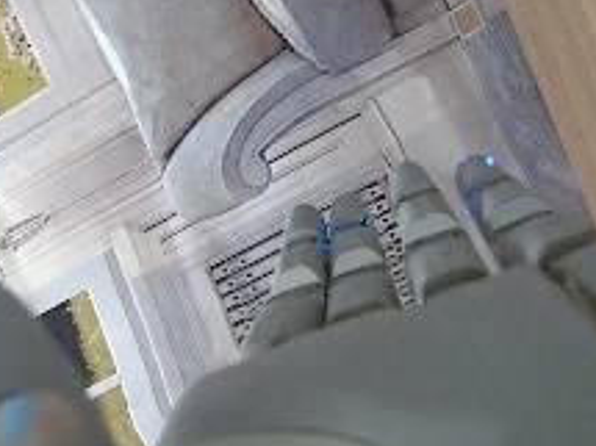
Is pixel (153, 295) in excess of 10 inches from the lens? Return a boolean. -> True
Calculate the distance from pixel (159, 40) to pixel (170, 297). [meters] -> Roughly 0.230 meters.
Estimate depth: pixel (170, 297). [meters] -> Looks like 0.585 meters.
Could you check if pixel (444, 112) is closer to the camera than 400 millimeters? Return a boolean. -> False
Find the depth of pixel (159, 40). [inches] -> Depth: 23.0 inches.
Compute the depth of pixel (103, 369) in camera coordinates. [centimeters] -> Somewhere near 59.4 centimeters.
